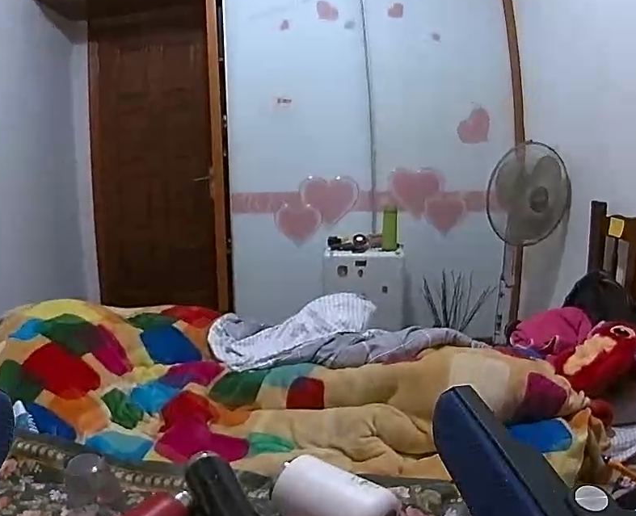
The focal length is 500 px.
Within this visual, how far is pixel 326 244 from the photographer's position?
95.25 inches

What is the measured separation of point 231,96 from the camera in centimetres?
229.0

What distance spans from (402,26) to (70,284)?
2386 mm

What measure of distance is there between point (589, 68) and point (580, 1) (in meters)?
0.269

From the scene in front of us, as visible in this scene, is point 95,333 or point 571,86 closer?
point 95,333

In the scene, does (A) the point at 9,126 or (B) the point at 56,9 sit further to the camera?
(B) the point at 56,9

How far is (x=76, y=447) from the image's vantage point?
744 mm

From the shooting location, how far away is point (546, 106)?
206.5 centimetres

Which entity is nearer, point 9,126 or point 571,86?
point 571,86

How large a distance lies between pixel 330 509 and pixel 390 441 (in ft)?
1.253

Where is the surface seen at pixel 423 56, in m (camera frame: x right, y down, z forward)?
(0.550, -0.971, 2.280)

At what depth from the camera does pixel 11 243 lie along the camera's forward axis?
2095 mm

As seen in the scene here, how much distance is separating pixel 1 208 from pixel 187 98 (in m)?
1.334

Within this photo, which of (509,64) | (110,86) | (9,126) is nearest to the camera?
(9,126)

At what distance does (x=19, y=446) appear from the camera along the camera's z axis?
0.730m

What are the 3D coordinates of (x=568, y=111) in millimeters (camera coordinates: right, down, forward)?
(1085, -597, 1864)

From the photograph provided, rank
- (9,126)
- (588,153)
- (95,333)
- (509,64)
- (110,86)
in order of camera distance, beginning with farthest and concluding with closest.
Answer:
(110,86)
(509,64)
(9,126)
(588,153)
(95,333)

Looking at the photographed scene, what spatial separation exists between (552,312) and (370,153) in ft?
3.918

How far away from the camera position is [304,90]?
7.537 ft

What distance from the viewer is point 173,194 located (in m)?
2.945

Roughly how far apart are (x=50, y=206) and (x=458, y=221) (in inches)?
86.20

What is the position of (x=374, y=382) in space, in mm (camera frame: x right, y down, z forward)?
(116, 243, 964)

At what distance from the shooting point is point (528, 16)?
2.080m
